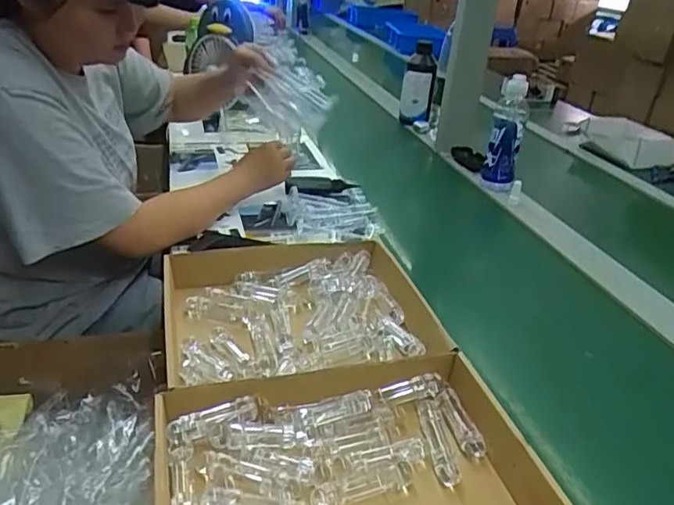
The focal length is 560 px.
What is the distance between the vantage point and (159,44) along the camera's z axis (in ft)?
7.67

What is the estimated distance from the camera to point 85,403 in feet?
2.76

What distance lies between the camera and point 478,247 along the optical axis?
4.575ft

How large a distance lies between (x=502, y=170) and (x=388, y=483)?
0.85 metres

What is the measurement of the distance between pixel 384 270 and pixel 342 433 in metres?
0.30

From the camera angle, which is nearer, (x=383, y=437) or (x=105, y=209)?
(x=383, y=437)

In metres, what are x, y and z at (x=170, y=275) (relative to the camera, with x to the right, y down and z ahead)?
(-0.229, 0.032, 0.774)

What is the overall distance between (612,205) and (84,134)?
1.41 meters

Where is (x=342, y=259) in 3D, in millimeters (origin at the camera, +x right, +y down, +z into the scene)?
(7, 10, 808)

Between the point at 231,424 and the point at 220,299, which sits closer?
the point at 231,424

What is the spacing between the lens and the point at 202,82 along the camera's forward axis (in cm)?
108.1

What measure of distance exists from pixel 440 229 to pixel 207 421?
105.9 centimetres

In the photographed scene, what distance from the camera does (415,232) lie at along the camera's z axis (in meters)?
1.52

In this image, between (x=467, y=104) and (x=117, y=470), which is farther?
(x=467, y=104)

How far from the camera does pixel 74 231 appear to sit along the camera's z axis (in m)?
0.78

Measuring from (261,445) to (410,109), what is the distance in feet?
4.23

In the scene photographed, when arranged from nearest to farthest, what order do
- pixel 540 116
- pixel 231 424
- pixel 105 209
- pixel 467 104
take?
1. pixel 231 424
2. pixel 105 209
3. pixel 467 104
4. pixel 540 116

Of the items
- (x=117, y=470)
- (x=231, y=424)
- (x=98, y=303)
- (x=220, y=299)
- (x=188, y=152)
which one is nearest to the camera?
(x=231, y=424)

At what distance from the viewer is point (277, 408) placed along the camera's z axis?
55.6 centimetres

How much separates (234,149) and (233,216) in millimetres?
366

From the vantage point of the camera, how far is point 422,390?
593 mm

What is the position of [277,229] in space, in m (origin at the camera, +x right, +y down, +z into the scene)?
(-0.102, -0.039, 0.961)

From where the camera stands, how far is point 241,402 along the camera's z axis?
0.54m
